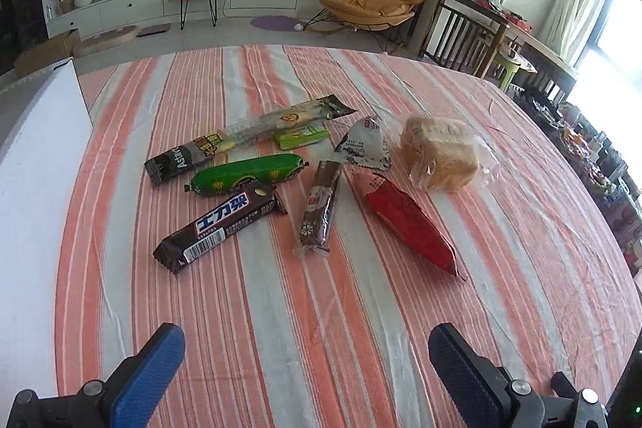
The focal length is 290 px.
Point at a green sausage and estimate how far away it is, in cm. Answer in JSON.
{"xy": [247, 174], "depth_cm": 22.8}
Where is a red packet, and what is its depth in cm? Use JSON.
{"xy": [409, 221], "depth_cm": 22.3}
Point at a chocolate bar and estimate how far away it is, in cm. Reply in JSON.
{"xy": [219, 227], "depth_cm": 19.7}
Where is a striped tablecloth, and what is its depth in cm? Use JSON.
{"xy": [282, 388], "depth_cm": 16.3}
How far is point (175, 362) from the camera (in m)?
0.10
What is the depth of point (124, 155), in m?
0.25
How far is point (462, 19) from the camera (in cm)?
141.8
